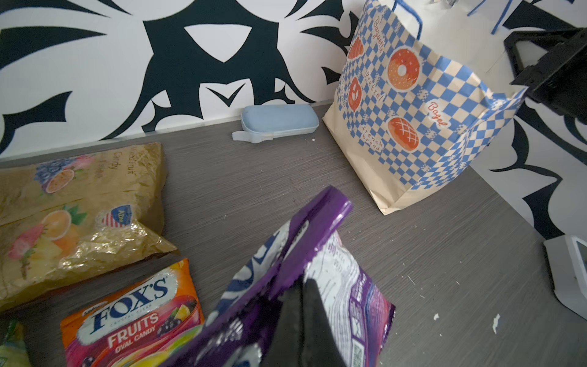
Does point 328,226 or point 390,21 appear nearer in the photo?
point 328,226

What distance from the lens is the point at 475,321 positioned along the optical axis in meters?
0.342

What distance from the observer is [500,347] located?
328mm

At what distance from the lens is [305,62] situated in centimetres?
51.5

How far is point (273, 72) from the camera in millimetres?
488

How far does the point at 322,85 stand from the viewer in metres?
0.592

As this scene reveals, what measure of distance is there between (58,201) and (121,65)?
0.731 ft

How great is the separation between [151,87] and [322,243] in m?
0.456

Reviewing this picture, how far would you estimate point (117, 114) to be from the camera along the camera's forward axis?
38.9 centimetres

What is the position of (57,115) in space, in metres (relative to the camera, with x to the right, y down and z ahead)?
(-0.408, -0.097, 0.345)

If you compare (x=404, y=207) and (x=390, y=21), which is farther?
(x=404, y=207)

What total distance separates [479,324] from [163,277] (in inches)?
19.51

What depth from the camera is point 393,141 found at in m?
0.341

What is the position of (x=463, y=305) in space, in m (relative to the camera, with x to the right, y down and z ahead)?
(0.285, 0.207, 0.354)

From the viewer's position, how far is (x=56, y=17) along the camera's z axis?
0.273 metres

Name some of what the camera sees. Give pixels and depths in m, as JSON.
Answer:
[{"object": "purple packet", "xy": [286, 255], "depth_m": 0.084}, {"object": "gold packet", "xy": [79, 206], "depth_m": 0.251}]

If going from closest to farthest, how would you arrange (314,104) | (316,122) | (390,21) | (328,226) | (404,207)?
(328,226), (390,21), (404,207), (316,122), (314,104)

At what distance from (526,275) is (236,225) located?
0.581m
